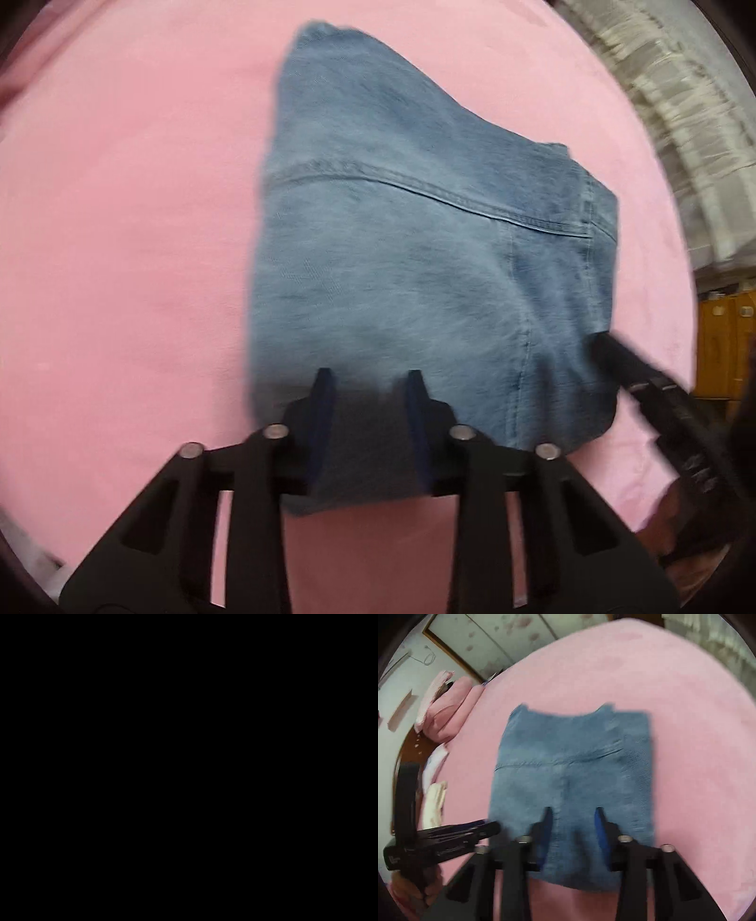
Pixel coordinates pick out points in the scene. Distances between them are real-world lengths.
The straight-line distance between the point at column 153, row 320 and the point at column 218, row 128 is 127 millimeters.
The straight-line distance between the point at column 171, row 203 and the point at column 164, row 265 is 38 millimeters.
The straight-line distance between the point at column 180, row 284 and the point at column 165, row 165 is 82 millimeters.
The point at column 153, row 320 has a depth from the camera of 130 millimeters.
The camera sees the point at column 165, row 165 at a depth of 133 millimeters.
